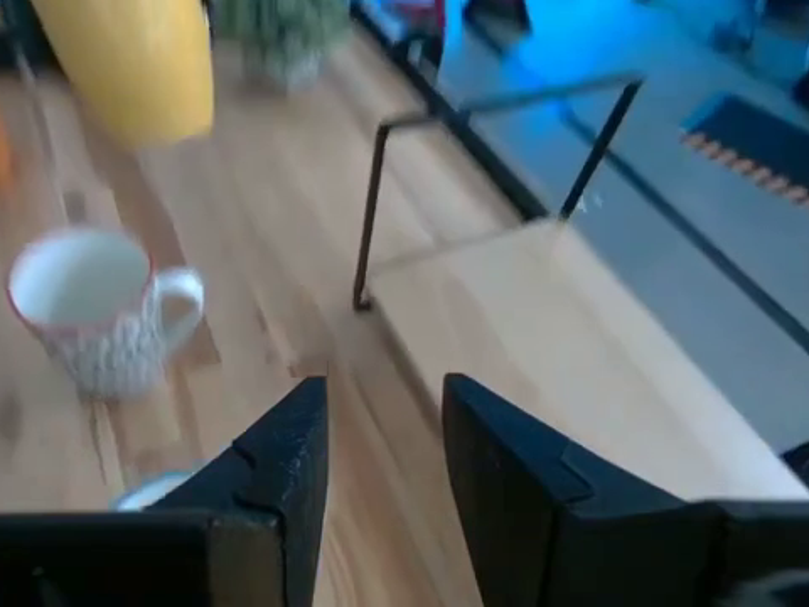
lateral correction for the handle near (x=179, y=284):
left
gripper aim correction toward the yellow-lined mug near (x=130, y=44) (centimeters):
left 12, then up 8
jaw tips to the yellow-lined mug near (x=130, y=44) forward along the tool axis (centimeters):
21
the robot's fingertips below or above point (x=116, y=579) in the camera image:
above
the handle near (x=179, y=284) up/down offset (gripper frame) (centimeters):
down 5
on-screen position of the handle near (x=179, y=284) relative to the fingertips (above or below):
above
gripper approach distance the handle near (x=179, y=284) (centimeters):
23
